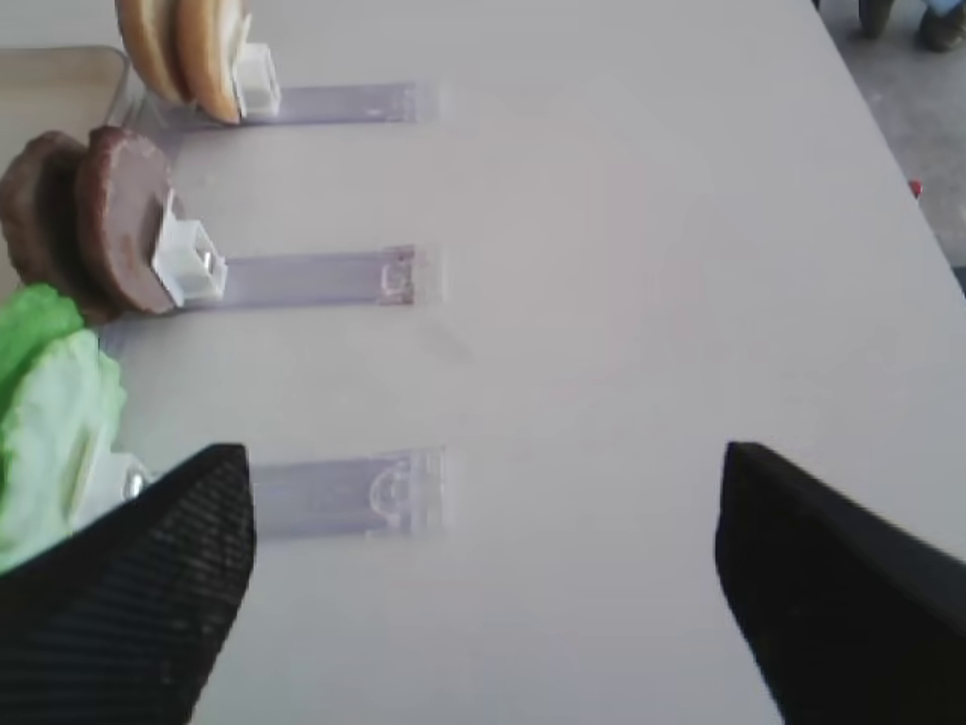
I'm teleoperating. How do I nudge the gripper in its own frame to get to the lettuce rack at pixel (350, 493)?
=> left by 6.0 cm, down by 11.8 cm, forward by 17.7 cm
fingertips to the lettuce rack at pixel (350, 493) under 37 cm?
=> yes
